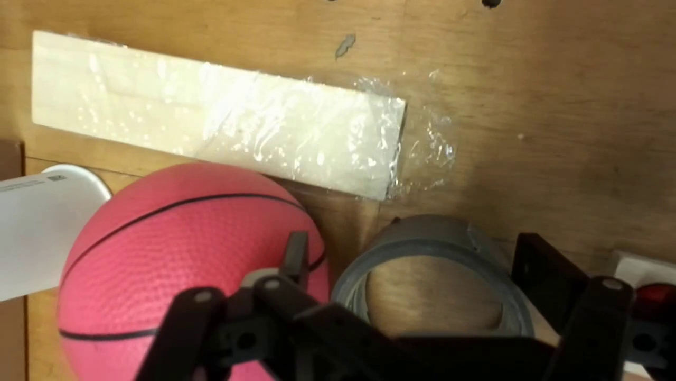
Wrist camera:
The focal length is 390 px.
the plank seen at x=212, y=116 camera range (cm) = 20.9
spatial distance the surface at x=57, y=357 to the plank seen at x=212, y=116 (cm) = 25.8
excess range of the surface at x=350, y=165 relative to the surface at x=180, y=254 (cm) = 5.4
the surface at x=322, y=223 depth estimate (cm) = 22.8
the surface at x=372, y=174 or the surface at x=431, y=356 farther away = surface at x=372, y=174
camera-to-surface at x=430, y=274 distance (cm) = 21.4
